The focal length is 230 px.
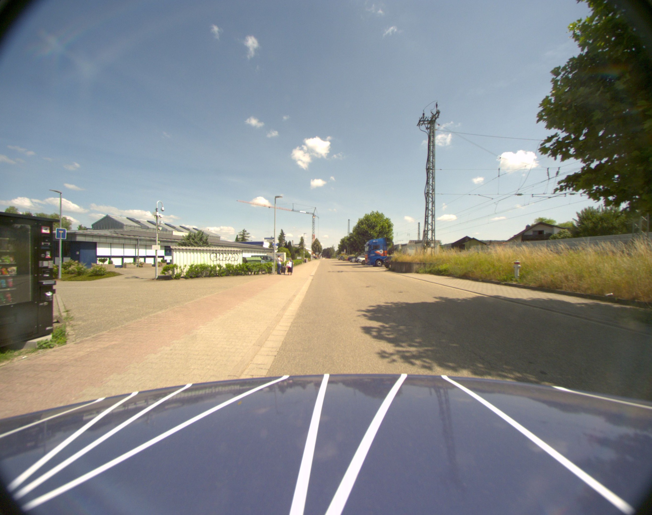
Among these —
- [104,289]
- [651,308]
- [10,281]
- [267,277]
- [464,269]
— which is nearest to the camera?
[10,281]

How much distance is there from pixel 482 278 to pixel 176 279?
18.4 m

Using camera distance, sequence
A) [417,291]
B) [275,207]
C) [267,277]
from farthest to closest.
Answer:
[275,207] > [267,277] > [417,291]

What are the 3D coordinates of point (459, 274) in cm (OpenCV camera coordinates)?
(805, 90, 1397)

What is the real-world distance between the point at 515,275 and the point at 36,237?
52.2 feet

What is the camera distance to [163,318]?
574 centimetres

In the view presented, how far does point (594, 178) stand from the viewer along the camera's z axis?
5.71 m

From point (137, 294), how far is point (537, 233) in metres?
72.0

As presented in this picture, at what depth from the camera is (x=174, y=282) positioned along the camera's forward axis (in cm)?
1482

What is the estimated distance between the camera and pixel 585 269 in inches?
325

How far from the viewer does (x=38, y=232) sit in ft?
12.0

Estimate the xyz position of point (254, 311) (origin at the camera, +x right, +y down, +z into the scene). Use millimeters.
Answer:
(-2170, 1530, 6797)

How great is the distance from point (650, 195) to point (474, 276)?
27.9 feet

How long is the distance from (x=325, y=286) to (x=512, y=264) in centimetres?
1005

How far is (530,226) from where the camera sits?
196 feet

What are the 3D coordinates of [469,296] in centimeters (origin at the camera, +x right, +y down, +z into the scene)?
(574, 145, 923)

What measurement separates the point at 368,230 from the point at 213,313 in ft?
106

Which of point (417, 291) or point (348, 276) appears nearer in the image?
point (417, 291)

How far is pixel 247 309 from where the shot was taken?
7.03m

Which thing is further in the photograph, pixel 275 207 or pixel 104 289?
pixel 275 207

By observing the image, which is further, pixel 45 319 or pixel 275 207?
pixel 275 207

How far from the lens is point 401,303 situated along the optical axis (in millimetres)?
8195

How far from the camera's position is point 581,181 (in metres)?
5.93
